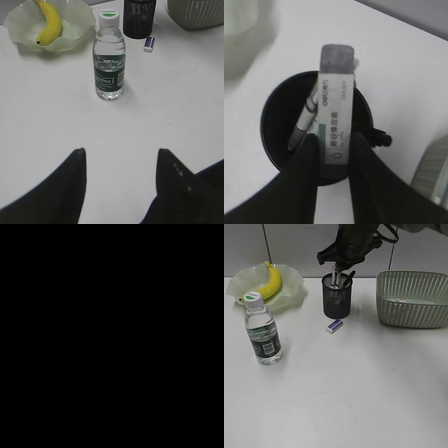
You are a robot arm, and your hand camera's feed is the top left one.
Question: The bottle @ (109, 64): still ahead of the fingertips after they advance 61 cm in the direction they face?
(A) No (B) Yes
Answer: (A)

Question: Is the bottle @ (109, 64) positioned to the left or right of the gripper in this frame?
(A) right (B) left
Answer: (B)

